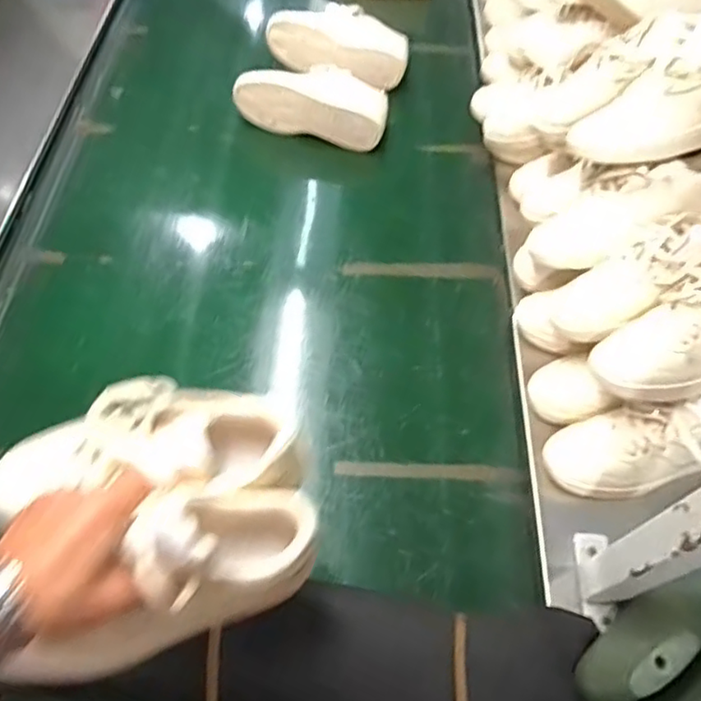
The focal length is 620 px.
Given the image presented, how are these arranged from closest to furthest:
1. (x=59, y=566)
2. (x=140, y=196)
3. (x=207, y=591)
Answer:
(x=59, y=566) → (x=207, y=591) → (x=140, y=196)

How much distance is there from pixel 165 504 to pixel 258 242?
64.9 cm

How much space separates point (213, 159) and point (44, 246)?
325 millimetres

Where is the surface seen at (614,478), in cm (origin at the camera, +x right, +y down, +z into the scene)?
(31.0, 15.1, 72.2)

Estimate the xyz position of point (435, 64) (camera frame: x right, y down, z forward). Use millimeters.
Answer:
(167, -559, 1244)

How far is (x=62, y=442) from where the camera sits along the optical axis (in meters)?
0.506

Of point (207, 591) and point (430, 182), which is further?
point (430, 182)

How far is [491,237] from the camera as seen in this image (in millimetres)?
1011

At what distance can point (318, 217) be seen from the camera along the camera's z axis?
1038 mm

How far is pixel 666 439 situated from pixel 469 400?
0.823ft

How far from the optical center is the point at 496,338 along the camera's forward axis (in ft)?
2.985

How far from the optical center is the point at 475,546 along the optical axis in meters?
0.743

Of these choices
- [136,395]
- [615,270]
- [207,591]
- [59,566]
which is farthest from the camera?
[615,270]

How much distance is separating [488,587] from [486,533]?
0.064m

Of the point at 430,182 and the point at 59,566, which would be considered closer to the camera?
the point at 59,566

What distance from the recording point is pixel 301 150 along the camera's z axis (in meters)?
1.142

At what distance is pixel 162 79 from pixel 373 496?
92.0cm

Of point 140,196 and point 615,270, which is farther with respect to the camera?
point 140,196

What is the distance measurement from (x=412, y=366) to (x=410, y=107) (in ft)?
1.873

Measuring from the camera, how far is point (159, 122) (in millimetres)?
1147

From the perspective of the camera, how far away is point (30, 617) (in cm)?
35.2

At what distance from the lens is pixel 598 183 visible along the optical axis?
2.673 ft

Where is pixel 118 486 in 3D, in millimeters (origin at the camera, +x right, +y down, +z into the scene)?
(-153, 91, 410)
